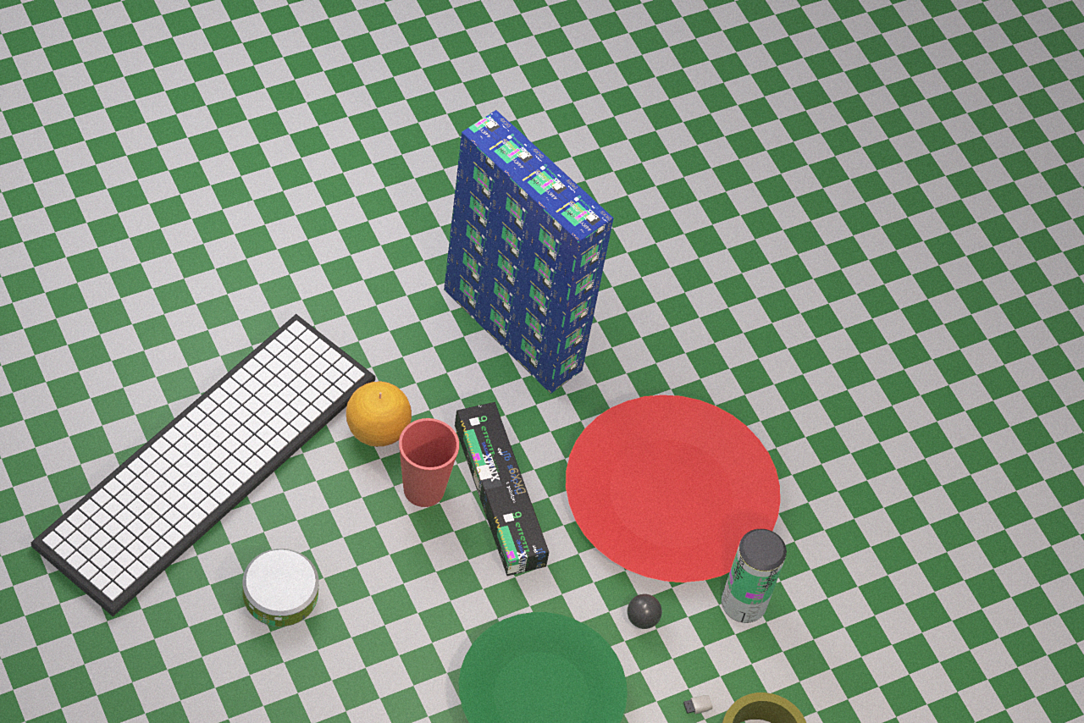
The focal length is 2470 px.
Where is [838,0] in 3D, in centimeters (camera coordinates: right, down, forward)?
(40.5, -49.3, 336.6)

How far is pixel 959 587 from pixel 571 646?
47.0cm

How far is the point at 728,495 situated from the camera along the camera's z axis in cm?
291.1

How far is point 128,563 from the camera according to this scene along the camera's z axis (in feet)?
9.087

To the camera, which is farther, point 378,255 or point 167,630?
point 378,255

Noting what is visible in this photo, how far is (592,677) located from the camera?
2759 millimetres

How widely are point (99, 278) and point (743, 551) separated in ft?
2.843

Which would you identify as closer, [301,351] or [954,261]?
[301,351]

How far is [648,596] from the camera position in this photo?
2.789 meters

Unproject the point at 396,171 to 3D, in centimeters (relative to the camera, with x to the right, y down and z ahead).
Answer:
(-18.4, -24.2, 313.1)

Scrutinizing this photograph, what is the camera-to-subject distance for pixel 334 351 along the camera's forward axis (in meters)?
2.952

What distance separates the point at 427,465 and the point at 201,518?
0.270 m

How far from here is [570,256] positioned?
8.998 ft

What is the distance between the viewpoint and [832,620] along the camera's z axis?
283.7 cm

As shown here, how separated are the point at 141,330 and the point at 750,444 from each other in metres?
0.744

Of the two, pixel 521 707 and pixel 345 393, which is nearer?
pixel 521 707

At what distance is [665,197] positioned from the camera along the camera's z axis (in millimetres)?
3150
